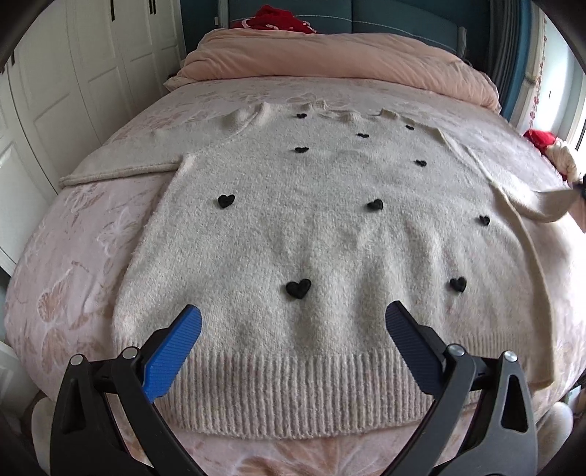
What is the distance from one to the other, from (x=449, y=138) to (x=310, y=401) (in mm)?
552

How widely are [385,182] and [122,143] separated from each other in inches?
22.37

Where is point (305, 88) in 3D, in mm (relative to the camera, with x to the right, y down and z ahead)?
(44, -466, 574)

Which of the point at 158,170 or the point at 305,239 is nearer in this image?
the point at 305,239

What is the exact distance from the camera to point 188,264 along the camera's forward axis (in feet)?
0.626

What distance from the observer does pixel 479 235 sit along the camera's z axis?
0.689 ft

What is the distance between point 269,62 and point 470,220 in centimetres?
88.5

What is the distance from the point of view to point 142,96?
3.645 feet

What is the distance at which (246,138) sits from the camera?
0.329 meters

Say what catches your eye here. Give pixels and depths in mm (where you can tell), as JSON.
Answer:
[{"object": "folded pink duvet", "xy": [340, 59], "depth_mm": 680}, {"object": "ribbed hem", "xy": [293, 392], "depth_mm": 126}, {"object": "teal headboard", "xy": [403, 18]}, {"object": "cream knit sweater", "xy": [322, 234], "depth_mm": 209}]

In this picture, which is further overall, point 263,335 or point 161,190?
point 161,190

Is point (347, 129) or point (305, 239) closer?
point (305, 239)

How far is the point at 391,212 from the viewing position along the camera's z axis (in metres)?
0.228

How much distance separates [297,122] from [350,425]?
1.371 ft

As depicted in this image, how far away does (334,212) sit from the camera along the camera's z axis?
0.742 ft

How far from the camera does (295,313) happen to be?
163mm

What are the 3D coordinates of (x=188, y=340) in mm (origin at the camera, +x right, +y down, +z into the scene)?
(-49, 47, 90)

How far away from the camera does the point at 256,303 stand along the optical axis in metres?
0.167
